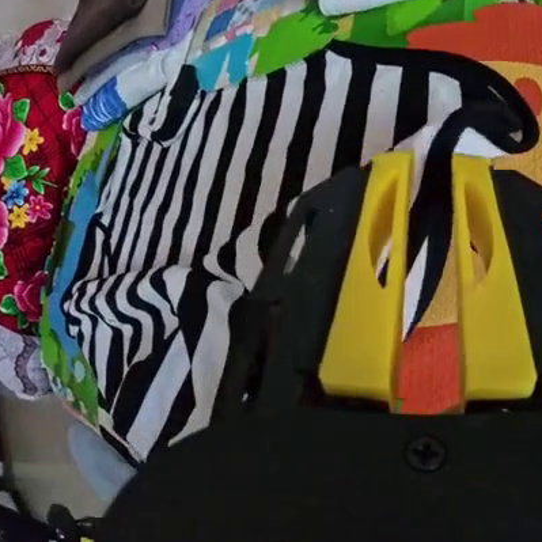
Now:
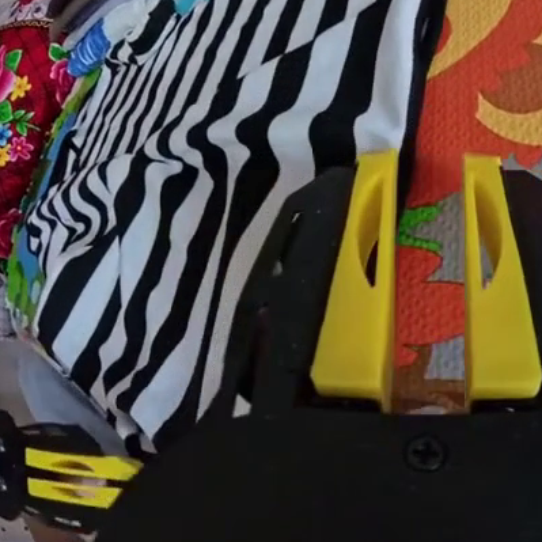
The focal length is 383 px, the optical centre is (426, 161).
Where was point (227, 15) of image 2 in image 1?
[266, 116]
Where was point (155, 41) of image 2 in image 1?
[180, 123]
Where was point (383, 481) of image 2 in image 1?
on the gripper
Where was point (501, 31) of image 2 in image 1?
out of view
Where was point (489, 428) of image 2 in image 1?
on the gripper
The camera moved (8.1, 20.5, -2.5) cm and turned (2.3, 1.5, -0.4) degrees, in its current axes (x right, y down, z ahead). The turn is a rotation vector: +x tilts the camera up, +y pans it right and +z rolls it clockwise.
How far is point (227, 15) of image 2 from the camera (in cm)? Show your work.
Match in image 1: (266, 116)
Lens distortion: too large to triangulate
Depth by eye ≈ 58.2 cm
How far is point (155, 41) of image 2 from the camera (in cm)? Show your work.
Match in image 1: (180, 123)
Lens distortion: too large to triangulate
Depth by eye ≈ 67.6 cm
